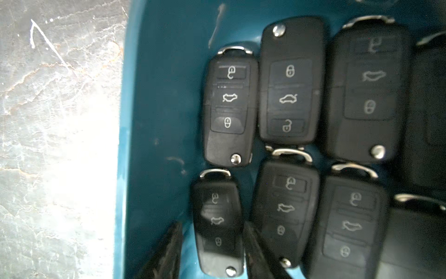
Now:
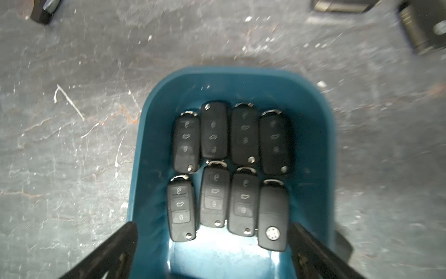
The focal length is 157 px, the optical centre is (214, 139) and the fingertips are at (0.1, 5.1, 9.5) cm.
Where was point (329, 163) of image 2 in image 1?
out of view
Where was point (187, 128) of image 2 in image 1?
[233, 81]
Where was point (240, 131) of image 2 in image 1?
[358, 85]
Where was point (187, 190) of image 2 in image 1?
[229, 198]
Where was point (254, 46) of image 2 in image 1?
out of view
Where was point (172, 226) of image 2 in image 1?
[203, 251]
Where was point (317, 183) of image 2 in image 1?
out of view
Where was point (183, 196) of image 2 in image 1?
[223, 207]
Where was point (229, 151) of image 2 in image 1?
[322, 130]
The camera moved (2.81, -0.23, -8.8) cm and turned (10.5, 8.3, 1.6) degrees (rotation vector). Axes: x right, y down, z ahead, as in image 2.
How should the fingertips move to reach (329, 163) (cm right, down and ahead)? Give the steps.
Same point in image 1: out of view, so can't triangulate
Depth: about 12.1 cm
Right of the camera: about 8.9 cm
Down from the camera: about 1.7 cm
Offset = (right, down, depth) - fingertips = (8.9, 1.7, 12.1) - (0.1, 5.1, 9.5) = (8.8, -3.4, 2.6) cm
Would the fingertips close on that exact spot? no
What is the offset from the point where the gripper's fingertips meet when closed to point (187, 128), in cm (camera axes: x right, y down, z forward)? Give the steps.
Same point in image 1: (233, 81)
Lens distortion: small
Corrected for the turn = (233, 81) rotated by (-10.5, -8.3, -1.6) degrees = (209, 112)
Disparity in x = 209 - 187 = 22 px
Pixels from centre = 209 - 214 = -5 px
Depth = (focal length * move right - pixels from centre * move ahead) / disparity = (157 * 2.81 - (-5) * (-8.8)) / 22 = (441.17 - 44) / 22 = 397.17 / 22 = 18.1 cm
Right of the camera = (x - centre x) * depth / focal length = (187 - 214) * 18.1 / 157 = -3.1 cm
Down from the camera = (y - centre y) * depth / focal length = (128 - 139) * 18.1 / 157 = -1.3 cm
Offset = (right, down, depth) - fingertips = (-3.1, -1.3, 18.1) - (0.1, 5.1, 9.5) = (-3.2, -6.4, 8.6) cm
Would the fingertips close on that exact spot? no
